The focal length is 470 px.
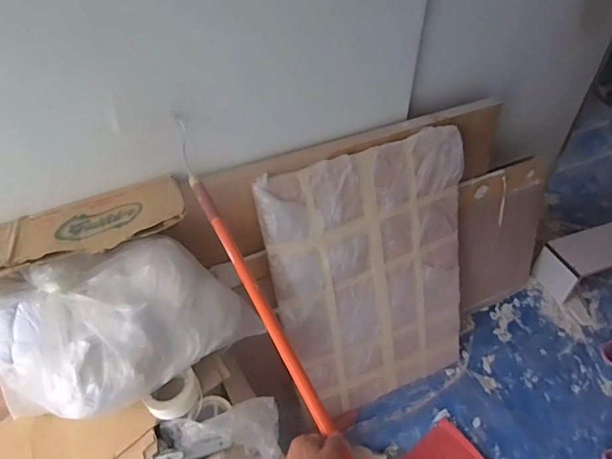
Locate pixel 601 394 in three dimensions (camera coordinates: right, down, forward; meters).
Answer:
(1.010, 0.567, 1.593)

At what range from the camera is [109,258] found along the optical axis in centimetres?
93.9

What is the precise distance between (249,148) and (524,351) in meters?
1.244

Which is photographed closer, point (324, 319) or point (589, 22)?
point (324, 319)

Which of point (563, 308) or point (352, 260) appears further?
point (563, 308)

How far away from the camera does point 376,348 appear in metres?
1.497

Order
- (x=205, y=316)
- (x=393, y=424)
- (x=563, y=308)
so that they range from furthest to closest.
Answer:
(x=563, y=308) → (x=393, y=424) → (x=205, y=316)

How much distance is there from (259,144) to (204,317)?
21.70 inches

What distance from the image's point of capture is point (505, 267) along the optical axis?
68.02 inches

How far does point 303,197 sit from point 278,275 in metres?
0.226

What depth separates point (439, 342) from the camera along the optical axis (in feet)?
5.226

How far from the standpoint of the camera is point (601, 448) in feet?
4.865

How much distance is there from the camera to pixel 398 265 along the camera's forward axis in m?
1.388

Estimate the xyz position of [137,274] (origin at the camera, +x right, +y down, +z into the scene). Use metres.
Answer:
(-0.338, 0.090, 0.931)

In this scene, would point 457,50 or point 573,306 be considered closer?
point 457,50

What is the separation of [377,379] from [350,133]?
2.657 ft

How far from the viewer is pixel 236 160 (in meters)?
1.319

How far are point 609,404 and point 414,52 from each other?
53.08 inches

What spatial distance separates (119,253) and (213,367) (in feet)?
1.081

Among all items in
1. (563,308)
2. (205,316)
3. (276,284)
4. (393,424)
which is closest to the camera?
(205,316)

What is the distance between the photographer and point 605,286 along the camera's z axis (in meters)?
1.902

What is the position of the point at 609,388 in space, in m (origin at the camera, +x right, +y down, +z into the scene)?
(1.046, 0.549, 1.606)

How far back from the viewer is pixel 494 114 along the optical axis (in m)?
1.371
